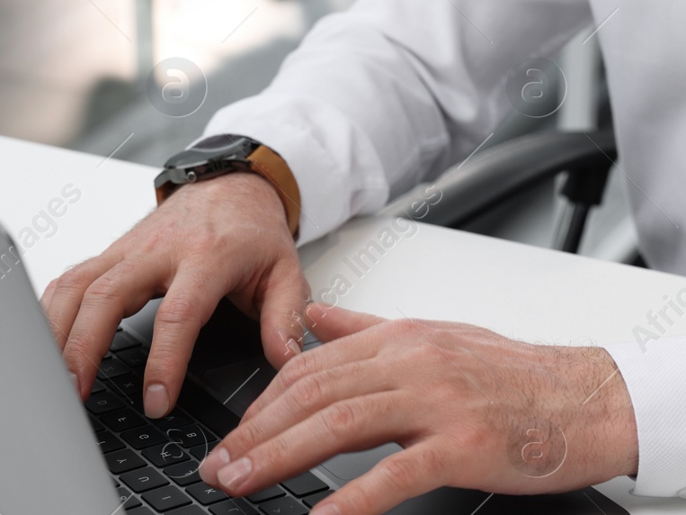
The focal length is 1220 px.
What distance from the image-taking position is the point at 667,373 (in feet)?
2.51

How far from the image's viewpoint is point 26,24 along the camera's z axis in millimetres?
3036

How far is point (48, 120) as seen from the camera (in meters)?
3.07

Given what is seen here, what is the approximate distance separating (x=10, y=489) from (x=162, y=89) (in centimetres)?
267

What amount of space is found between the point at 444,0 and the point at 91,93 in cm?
200

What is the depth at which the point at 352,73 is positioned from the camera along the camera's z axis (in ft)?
4.02

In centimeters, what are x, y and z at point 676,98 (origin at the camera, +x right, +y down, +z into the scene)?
(36, -17, 130)

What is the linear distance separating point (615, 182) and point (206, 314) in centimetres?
234

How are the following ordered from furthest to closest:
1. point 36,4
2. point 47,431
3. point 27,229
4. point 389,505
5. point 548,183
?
point 36,4
point 548,183
point 27,229
point 389,505
point 47,431

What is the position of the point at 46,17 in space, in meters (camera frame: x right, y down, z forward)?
(-0.75, -0.60, 3.07)

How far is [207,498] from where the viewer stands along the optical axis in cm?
70

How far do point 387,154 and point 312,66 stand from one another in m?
0.12

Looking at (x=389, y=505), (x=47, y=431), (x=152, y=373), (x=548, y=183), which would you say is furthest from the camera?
(x=548, y=183)

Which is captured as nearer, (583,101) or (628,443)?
(628,443)

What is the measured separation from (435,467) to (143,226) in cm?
38

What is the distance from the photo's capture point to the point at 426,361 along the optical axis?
29.3 inches

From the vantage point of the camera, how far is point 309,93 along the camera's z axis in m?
1.19

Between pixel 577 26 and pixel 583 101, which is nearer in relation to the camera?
pixel 577 26

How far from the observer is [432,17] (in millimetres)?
1302

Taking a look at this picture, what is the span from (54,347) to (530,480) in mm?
332

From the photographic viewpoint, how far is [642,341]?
0.80m

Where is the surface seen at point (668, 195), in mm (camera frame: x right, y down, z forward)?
(370, -70, 1376)

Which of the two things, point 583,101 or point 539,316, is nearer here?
point 539,316
